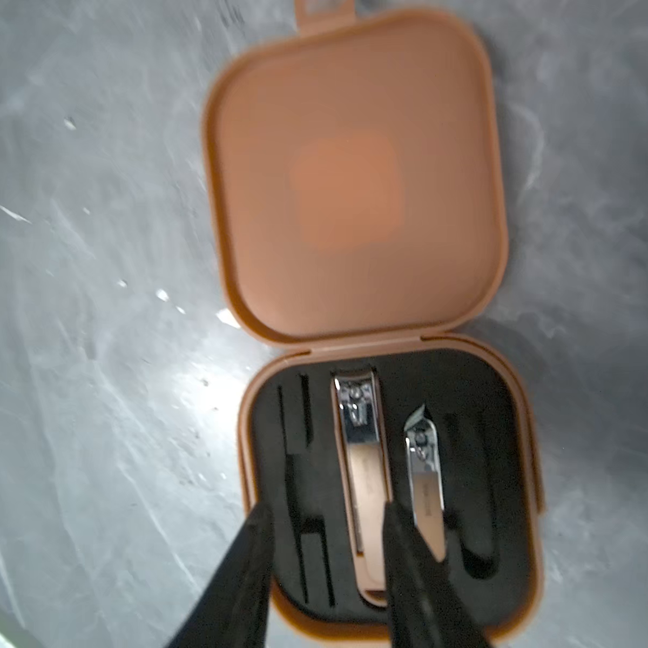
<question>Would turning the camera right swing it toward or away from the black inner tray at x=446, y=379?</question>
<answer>toward</answer>
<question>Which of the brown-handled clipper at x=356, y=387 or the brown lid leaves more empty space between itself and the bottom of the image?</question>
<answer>the brown lid</answer>
